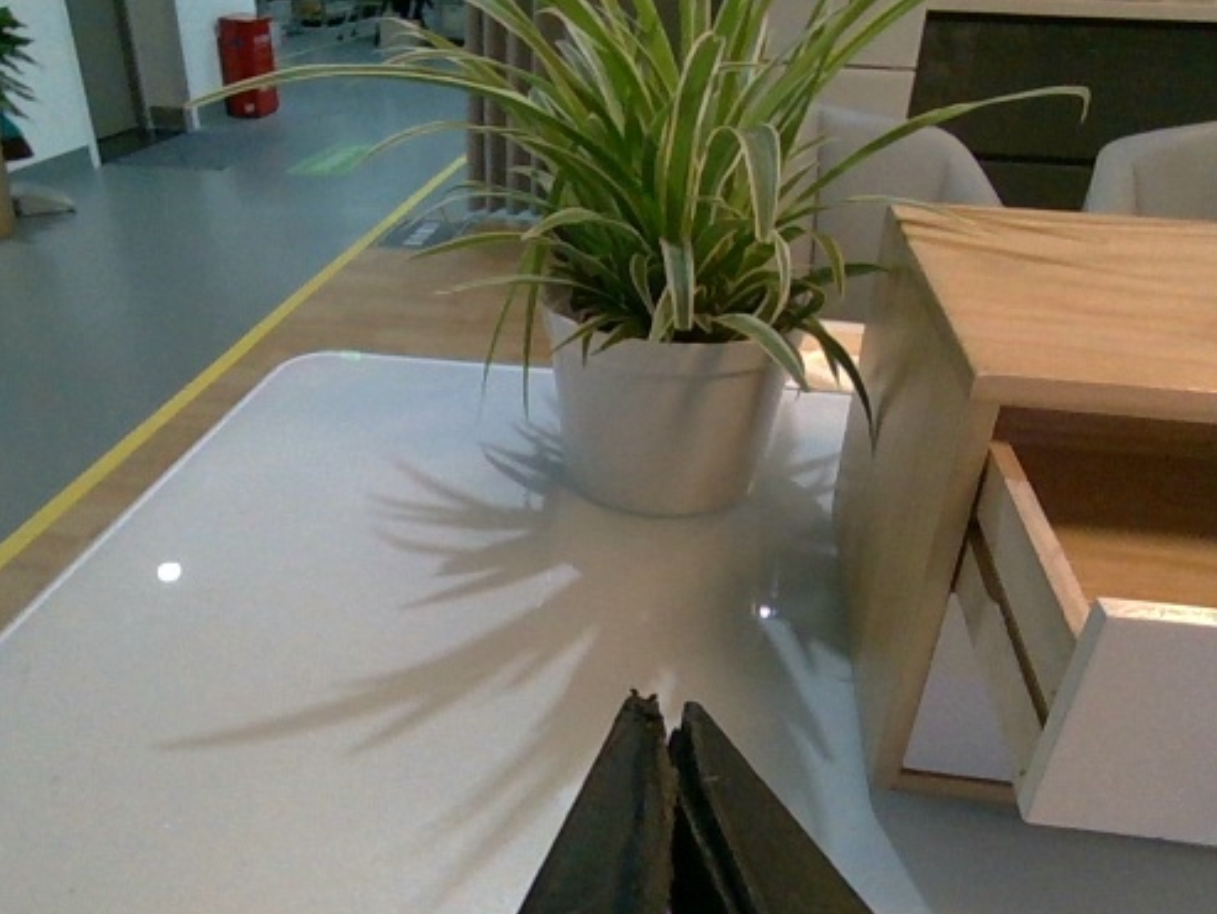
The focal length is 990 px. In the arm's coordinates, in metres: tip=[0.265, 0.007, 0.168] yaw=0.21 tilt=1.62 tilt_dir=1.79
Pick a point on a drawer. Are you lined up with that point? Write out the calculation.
Drawer: pixel (1191, 720)
Where the gripper would land, going straight down: below the image
Offset right in the image ≈ 0.159 m
Offset up in the image ≈ 0.128 m
Image right, in the arm's axes = (cos(yaw), sin(yaw)) = (cos(0.21), sin(0.21)) = (0.978, 0.208)
Image up, in the arm's axes = (-sin(yaw), cos(yaw)) = (-0.208, 0.978)
Move = offset right × image right + offset up × image up = 0.159 × (0.978, 0.208) + 0.128 × (-0.208, 0.978) = (0.129, 0.158) m
Target = tip + move = (0.265, 0.007) + (0.129, 0.158) = (0.394, 0.165) m
Distance to move = √(0.129² + 0.158²) = 0.204 m
Lined up (within 0.02 m)? 0.204 ≥ 0.02, so no
